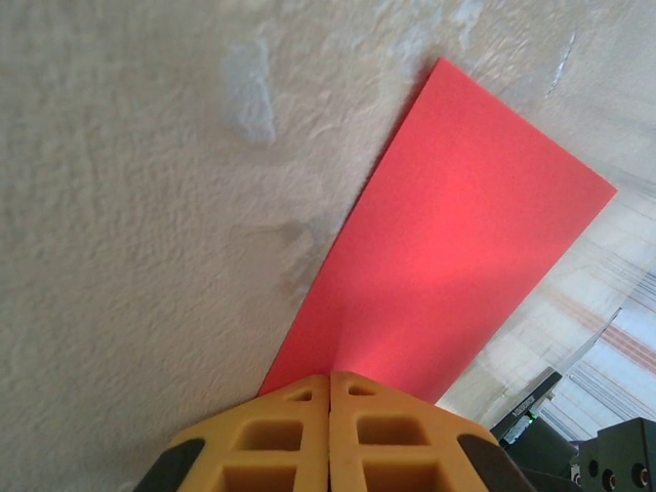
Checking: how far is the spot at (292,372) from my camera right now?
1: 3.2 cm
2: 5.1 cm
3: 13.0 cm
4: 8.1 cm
4
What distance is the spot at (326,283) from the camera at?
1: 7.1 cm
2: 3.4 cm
1
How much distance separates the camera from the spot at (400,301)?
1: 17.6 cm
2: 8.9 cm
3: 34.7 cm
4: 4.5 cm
2
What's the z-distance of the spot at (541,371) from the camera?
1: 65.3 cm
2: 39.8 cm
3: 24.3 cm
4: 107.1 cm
2
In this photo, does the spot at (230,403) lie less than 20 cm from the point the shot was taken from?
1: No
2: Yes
2
